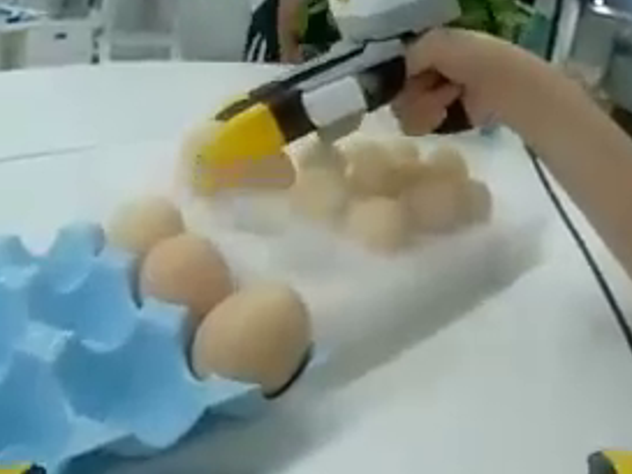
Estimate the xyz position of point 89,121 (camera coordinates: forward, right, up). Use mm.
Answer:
(549, -280, 143)

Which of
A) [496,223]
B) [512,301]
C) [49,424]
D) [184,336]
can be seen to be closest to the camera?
[49,424]

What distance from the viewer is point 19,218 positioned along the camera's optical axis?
0.308 m

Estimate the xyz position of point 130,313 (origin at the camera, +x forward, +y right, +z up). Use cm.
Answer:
(19.5, -7.8, -3.2)

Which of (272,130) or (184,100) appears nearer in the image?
(272,130)

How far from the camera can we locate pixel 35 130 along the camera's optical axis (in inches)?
19.54

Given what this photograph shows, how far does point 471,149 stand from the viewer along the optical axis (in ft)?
2.296

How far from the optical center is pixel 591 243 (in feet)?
1.428

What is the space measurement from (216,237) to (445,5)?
0.639 ft

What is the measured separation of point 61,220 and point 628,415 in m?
0.379

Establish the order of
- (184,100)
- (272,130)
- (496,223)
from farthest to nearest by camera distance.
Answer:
1. (184,100)
2. (496,223)
3. (272,130)

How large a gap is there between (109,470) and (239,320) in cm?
7.6

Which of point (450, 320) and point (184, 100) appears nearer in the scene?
point (450, 320)

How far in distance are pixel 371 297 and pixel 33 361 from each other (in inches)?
6.08

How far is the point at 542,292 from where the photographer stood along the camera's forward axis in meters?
0.327

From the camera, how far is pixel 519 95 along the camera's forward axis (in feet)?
0.945

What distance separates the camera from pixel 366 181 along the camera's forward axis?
0.337 m

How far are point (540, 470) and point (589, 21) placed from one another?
5932 millimetres

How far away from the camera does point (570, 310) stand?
31.0cm

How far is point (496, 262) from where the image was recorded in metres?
0.335

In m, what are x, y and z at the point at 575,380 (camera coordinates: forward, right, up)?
(0.240, 0.146, -0.080)

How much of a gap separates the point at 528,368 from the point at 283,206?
0.174m
